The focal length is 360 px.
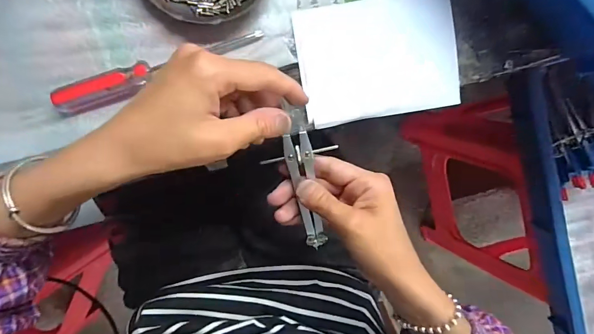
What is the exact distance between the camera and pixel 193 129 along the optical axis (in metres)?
0.21

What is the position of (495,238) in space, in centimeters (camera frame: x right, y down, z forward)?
(52.8, 18.9, 95.5)

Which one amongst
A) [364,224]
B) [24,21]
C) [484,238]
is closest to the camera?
[364,224]

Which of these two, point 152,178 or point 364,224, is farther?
point 152,178

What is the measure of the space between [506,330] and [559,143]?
0.818 feet

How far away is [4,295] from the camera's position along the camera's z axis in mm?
237

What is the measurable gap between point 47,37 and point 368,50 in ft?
0.88

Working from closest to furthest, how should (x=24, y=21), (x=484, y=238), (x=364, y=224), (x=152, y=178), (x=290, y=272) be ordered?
1. (x=364, y=224)
2. (x=24, y=21)
3. (x=290, y=272)
4. (x=152, y=178)
5. (x=484, y=238)

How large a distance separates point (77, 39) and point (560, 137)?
1.731 feet

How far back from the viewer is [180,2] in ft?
0.94

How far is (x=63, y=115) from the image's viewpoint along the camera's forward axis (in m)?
0.31

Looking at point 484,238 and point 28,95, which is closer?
point 28,95

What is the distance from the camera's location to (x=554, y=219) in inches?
16.91

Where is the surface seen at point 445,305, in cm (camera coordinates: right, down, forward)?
(11.7, 10.8, 28.2)

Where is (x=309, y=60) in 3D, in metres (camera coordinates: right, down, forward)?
(0.011, -0.092, 0.311)

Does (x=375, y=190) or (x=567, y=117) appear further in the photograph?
(x=567, y=117)

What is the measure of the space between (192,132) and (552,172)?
41.7 cm

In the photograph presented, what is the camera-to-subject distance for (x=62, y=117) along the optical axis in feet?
1.02

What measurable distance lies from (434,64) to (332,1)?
0.10 m

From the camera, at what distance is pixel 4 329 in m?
0.25

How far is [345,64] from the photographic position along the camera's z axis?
0.32 m

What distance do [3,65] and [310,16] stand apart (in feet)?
0.85

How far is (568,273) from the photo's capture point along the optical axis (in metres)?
0.44
